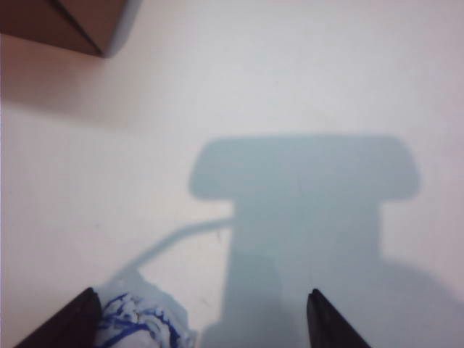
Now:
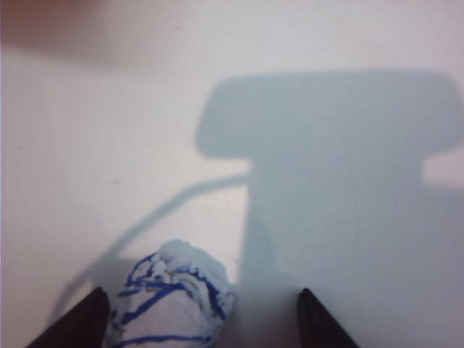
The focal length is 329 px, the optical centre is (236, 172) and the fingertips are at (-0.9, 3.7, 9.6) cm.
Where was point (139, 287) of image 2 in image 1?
[108, 323]
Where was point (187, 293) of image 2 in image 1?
[150, 333]
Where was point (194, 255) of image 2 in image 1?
[161, 299]
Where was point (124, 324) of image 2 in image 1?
out of view
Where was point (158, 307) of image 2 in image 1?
[122, 344]
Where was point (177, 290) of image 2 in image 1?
[142, 330]
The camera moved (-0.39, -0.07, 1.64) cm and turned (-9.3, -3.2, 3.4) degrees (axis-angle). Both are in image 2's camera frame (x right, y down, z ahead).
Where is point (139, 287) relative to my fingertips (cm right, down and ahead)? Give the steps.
Same point in image 1: (108, 323)
Lens distortion: small
Corrected for the turn = (108, 323) rotated by (9.3, 3.2, -3.4) degrees = (142, 266)
Disparity in y = 266 - 287 = -21 px
Pixels from centre = 266 - 172 = 94 px
Depth = (focal length * move down - pixels from centre * move ahead) / disparity = (329 * (-0.07) - 94 * 1.64) / (-21) = (-23.03 - 154.16) / (-21) = -177.19 / (-21) = 8.4 cm
Right of the camera = (x - centre x) * depth / focal length = (139 - 236) * 8.4 / 329 = -2.5 cm
Down from the camera = (y - centre y) * depth / focal length = (287 - 172) * 8.4 / 329 = 2.9 cm
From the fingertips = (right, down, depth) - fingertips = (-2.5, 2.9, 8.4) - (-0.9, 3.7, 9.6) = (-1.6, -0.8, -1.2) cm
If I closed now, would that point be between the fingertips? maybe
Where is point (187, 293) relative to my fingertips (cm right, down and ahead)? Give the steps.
Same point in image 1: (150, 333)
Lens distortion: small
Corrected for the turn = (150, 333) rotated by (9.3, 3.2, -3.4) degrees = (182, 274)
Disparity in y = 274 - 293 = -19 px
Pixels from centre = 274 - 172 = 102 px
Depth = (focal length * move down - pixels from centre * move ahead) / disparity = (329 * (-0.07) - 102 * 1.64) / (-19) = (-23.03 - 167.28) / (-19) = -190.31 / (-19) = 10.0 cm
Right of the camera = (x - centre x) * depth / focal length = (187 - 236) * 10.0 / 329 = -1.5 cm
Down from the camera = (y - centre y) * depth / focal length = (293 - 172) * 10.0 / 329 = 3.7 cm
From the fingertips = (right, down, depth) - fingertips = (-1.5, 3.7, 10.0) - (-0.9, 3.7, 9.6) = (-0.6, 0.0, 0.4) cm
If I closed now, would that point be between the fingertips? yes
